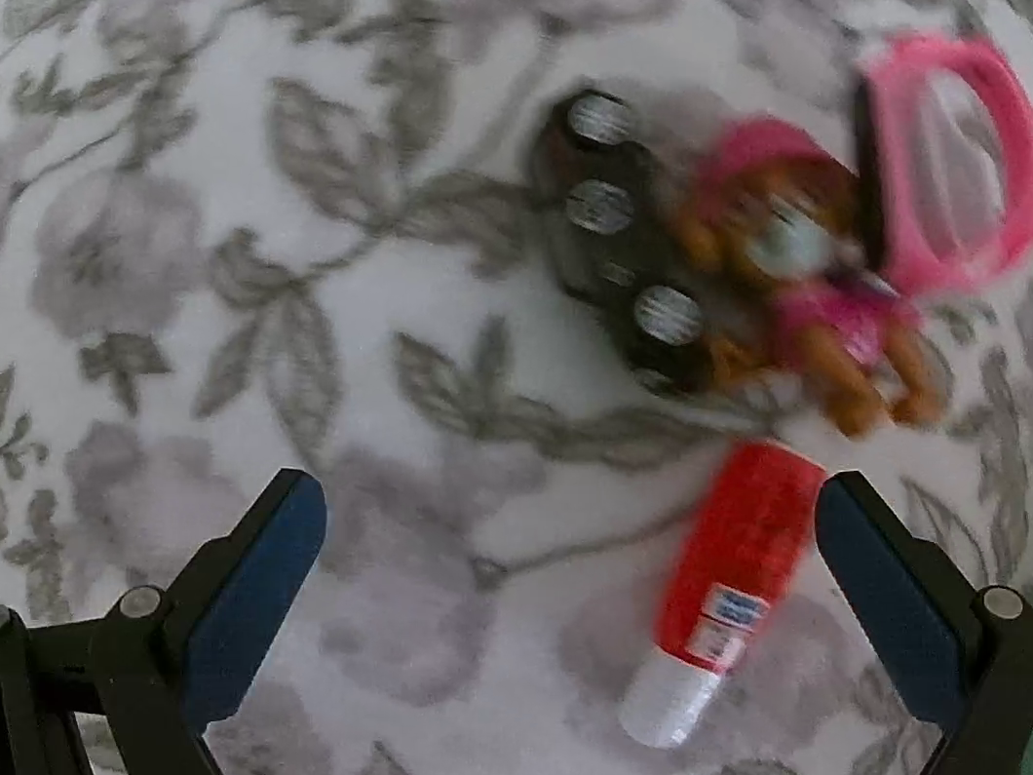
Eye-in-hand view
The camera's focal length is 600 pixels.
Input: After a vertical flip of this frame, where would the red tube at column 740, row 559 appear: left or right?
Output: right
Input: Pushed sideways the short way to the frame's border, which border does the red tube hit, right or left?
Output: right
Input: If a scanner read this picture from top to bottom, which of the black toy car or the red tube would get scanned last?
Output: the red tube
